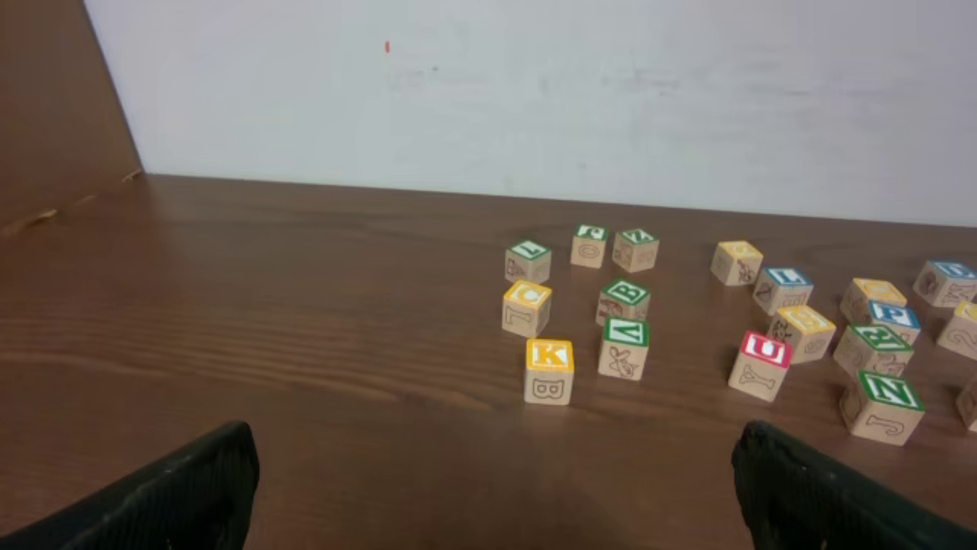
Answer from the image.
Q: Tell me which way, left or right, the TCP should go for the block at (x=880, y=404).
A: I'd say right.
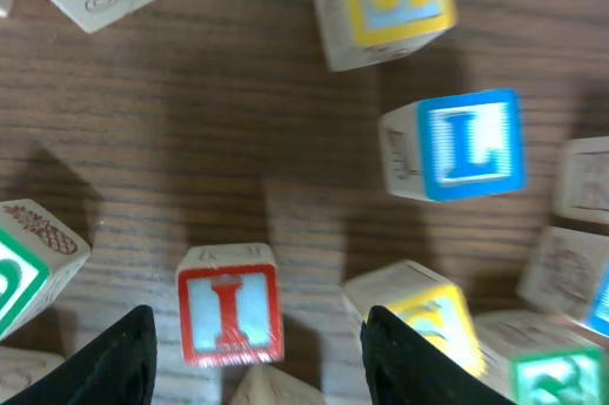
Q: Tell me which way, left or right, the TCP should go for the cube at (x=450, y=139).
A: I'd say right.
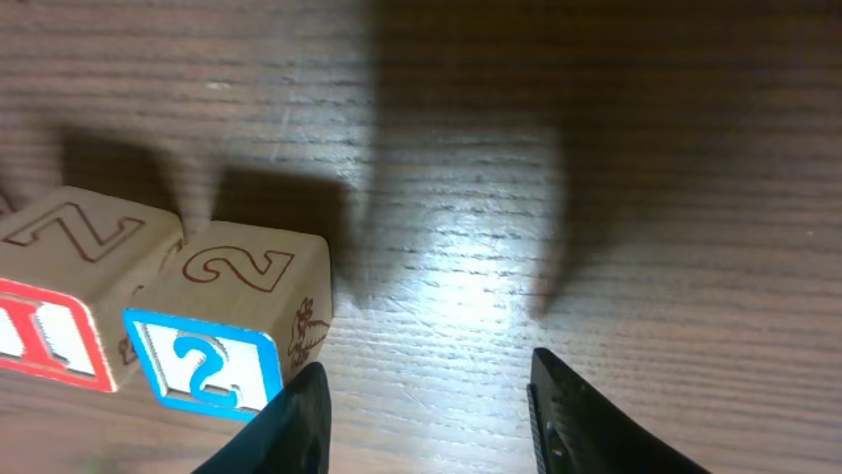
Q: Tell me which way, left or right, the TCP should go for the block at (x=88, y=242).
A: I'd say left.
